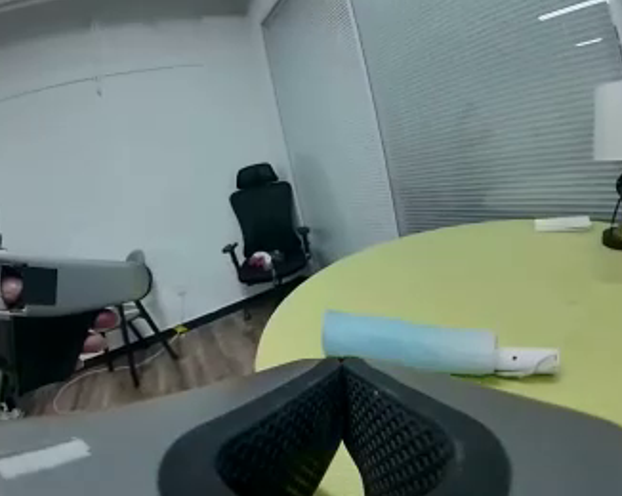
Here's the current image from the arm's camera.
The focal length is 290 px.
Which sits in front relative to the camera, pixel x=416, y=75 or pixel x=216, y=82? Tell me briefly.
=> The closer one is pixel x=416, y=75.
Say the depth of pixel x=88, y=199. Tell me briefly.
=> Somewhere near 1905 mm.
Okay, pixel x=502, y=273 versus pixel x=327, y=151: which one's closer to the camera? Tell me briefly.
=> pixel x=502, y=273
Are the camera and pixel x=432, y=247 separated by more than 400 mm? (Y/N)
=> Y
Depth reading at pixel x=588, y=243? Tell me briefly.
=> Estimated at 535 mm.
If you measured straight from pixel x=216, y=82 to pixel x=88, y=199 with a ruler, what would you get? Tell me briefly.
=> Somewhere around 1371 mm.
